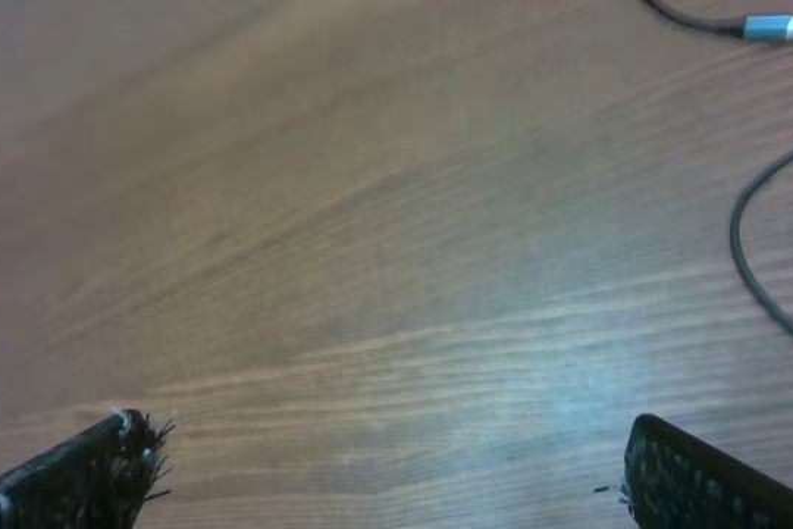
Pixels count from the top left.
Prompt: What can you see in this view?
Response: A wood-grain surface, a dark cable, a bluish-silver connector and two dark gripper fingertips.

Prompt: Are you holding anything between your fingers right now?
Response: No, nothing is held.

Prompt: Advance the TCP 10 centimetres along its approach direction: would it remain short of the silver plug located at (776, 24)? Answer yes or no.
Response: Yes

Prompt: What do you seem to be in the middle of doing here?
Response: I seem to be moving my open gripper over a table, perhaps to handle a cable.

Prompt: camera view, up or down, to get the fingers pointed at the silver plug located at (776, 24)
Response: Up

